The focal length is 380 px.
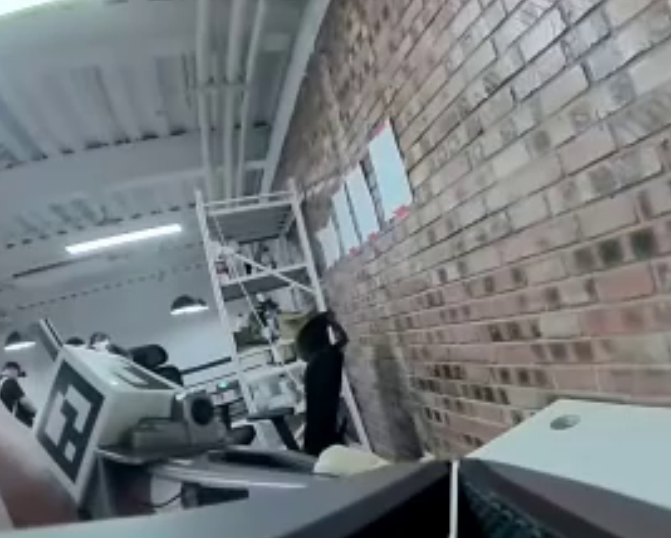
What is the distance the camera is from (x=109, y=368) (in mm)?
212

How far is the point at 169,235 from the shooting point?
14.253 ft

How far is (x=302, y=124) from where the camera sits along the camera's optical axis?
2.223 m

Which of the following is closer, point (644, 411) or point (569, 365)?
point (644, 411)

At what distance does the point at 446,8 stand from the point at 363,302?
1.303 m

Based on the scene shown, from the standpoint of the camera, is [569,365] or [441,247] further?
[441,247]

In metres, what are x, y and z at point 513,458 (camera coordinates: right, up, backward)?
(0.281, -0.323, -0.539)

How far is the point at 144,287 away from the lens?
13.845ft

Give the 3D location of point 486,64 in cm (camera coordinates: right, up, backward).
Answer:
(30.8, 46.1, -73.1)

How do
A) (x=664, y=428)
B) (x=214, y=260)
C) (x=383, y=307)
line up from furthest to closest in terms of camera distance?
(x=214, y=260) > (x=383, y=307) > (x=664, y=428)

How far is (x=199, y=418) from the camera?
9.42 inches

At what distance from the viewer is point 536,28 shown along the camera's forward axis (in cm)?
57.9

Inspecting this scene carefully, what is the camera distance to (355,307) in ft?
6.433

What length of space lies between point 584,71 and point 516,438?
0.679 meters

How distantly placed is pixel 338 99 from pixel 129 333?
362.3 cm

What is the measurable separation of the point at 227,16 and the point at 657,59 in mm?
2258

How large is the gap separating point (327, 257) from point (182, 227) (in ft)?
8.869

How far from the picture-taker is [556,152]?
1.977 feet

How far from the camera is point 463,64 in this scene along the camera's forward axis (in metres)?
0.803

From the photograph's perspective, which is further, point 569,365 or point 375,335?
point 375,335

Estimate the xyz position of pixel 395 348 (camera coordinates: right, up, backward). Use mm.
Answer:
(243, -333, -1559)

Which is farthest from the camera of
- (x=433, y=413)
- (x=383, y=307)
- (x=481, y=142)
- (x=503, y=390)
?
(x=383, y=307)

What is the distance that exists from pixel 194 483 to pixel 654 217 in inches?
25.09
